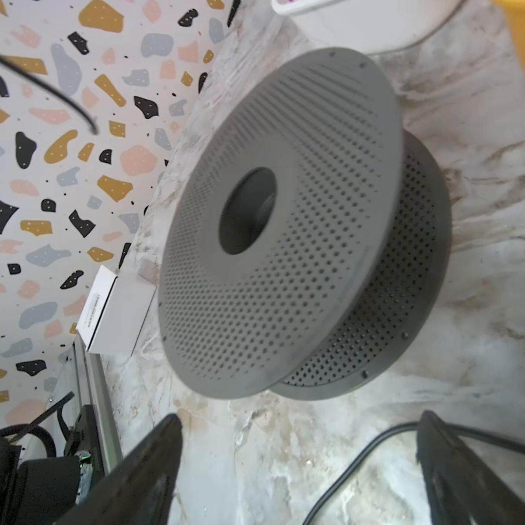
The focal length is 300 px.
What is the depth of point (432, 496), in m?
0.084
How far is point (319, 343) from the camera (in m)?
0.112
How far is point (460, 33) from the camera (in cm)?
19.4
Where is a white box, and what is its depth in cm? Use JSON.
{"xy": [118, 303], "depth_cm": 36.5}
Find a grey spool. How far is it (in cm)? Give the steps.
Pixel: (284, 219)
Endpoints: (191, 388), (373, 63)
Size in pixels = √((373 - 191)² + (388 - 63)²) = 372 px
True size ≈ 17.8 cm
Distance = focal length · true size / size in pixels = 300 · 17.8 / 372 = 14.4 cm
